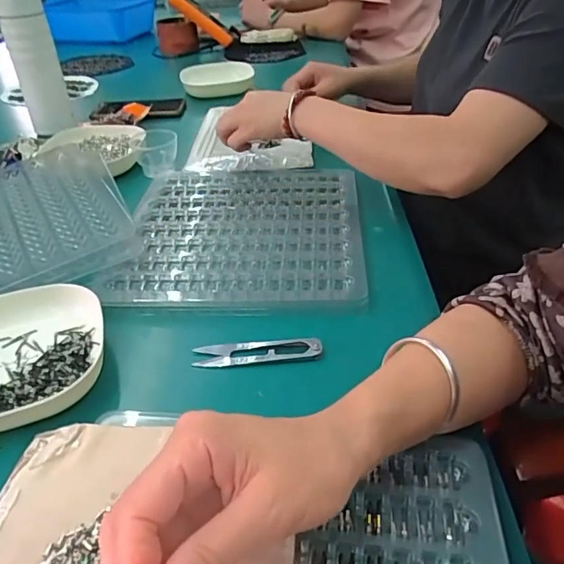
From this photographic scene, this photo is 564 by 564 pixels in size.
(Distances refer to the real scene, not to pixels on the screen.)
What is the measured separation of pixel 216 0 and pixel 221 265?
1766 mm

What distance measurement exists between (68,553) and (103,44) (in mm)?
1461

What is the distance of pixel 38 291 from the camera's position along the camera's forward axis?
1.484 feet

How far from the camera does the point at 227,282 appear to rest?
1.583 feet

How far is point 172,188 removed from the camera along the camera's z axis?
643mm

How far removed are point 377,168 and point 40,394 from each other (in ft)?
1.292

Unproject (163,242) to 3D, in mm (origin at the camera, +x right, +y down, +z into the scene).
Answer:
(-128, -42, 544)

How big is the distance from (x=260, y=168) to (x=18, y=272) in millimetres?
342

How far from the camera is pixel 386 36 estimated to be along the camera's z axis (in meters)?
1.308

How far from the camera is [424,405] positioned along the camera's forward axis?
0.295 metres

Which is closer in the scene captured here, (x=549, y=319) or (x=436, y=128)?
(x=549, y=319)

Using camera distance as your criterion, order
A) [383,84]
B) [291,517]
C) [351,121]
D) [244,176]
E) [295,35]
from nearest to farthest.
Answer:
[291,517] → [351,121] → [244,176] → [383,84] → [295,35]

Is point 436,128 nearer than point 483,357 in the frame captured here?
No

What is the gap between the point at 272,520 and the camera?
0.714ft

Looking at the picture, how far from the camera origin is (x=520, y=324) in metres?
0.351

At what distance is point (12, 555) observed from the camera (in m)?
0.276

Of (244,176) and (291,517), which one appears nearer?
(291,517)

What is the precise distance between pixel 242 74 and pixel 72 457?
827 millimetres

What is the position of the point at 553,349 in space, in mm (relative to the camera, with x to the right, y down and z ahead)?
(183, 46, 342)

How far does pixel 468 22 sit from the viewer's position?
2.169 ft

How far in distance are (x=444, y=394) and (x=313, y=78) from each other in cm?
62.0

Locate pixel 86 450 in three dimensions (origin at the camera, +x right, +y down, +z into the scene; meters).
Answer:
(-0.124, 0.107, 0.324)

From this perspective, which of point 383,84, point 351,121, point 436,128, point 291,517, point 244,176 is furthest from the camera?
point 383,84
